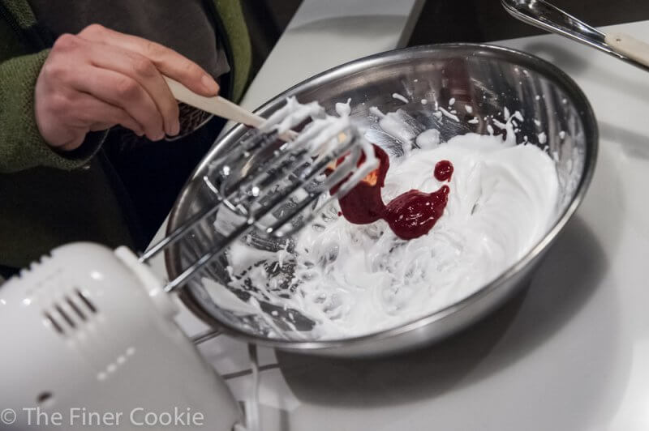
Tell me the actual length of the mixing bowl rim at pixel <457, 305>. Report lengths in metres. Number only.
Answer:
0.258
Please report the distance between the lens and the mixing bowl rim at pixel <457, 305>. Report lengths in metres. Number only.
Answer:
0.513
distance the mixing bowl rim at pixel <457, 305> and the white utensil handle at pixel <213, 104>
Report lengths in metres. Number only.
Answer:
0.199
Where along the depth axis is the white utensil handle at pixel <213, 104>, counting from the camera (metres)? Number only.
Answer:
0.598
